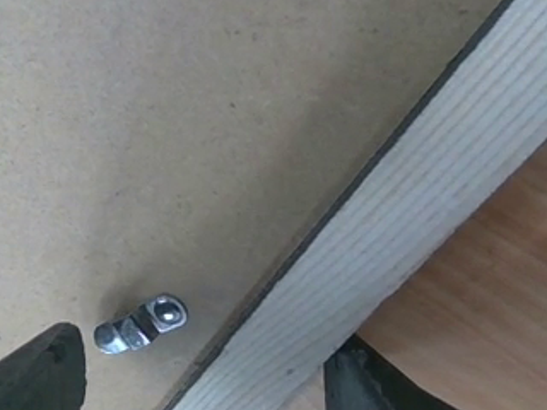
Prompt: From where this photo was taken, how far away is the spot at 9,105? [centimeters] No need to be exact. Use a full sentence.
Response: The distance from the camera to the spot at 9,105 is 14 centimeters.

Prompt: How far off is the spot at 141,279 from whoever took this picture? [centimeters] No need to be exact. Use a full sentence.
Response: In camera coordinates, the spot at 141,279 has a depth of 16 centimeters.

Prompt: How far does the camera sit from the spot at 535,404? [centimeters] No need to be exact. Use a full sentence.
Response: The spot at 535,404 lies at roughly 14 centimeters from the camera.

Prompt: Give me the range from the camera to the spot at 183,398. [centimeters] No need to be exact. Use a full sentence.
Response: The spot at 183,398 sits 15 centimeters from the camera.

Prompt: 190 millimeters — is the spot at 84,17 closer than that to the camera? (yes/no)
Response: yes

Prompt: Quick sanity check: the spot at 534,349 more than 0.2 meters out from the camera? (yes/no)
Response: no

